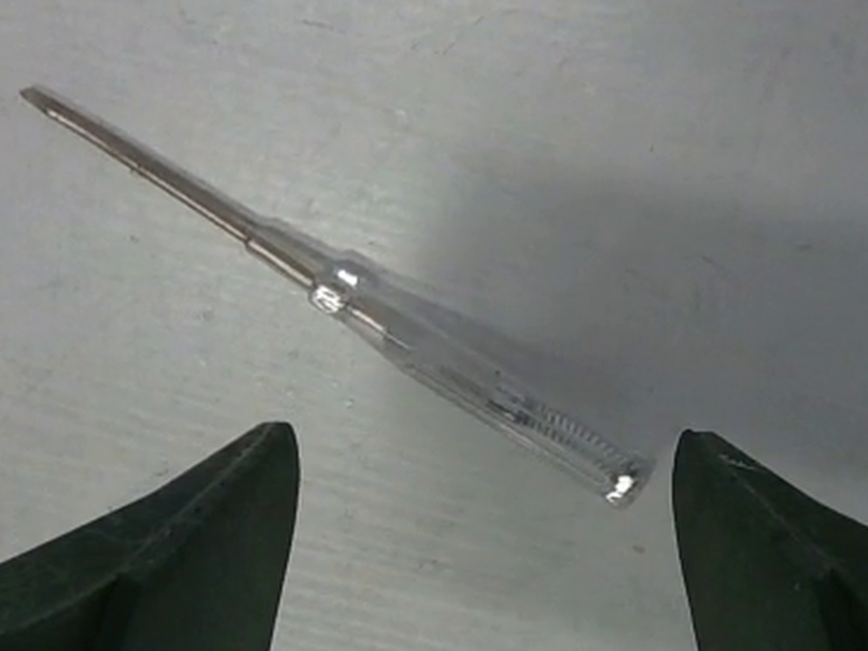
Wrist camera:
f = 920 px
Question: Sideways distance, fingertips to the screwdriver?
Answer: 26 millimeters to the left

Question: How far should the end effector advance along its axis to be level with the screwdriver?
Answer: ~38 millimeters

